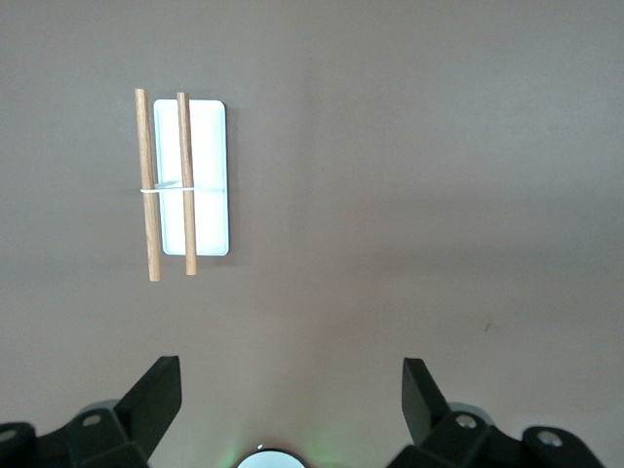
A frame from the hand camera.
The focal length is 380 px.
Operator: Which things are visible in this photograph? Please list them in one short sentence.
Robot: The photograph shows a pale rectangular object with two wooden rods, black gripper jaws and a rounded pale object at the bottom edge, against a plain grey surface.
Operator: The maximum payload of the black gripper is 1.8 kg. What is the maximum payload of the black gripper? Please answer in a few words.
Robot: 1.8 kg
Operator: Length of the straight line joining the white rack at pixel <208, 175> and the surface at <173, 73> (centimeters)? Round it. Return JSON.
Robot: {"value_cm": 16}
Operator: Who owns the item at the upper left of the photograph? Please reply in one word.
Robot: Unknown
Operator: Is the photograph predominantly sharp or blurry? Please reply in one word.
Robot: Sharp
